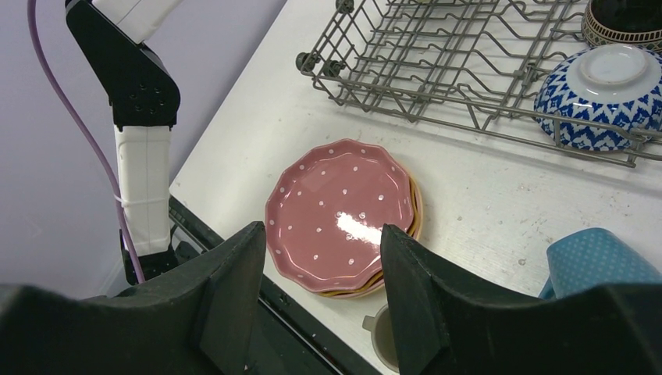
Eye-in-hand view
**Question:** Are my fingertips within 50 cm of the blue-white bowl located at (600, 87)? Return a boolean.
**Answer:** True

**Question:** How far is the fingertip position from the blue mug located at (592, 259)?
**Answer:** 23.6 cm

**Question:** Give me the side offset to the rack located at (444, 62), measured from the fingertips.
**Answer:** Right 17.3 cm

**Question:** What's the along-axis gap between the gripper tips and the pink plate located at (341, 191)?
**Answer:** 19.5 cm

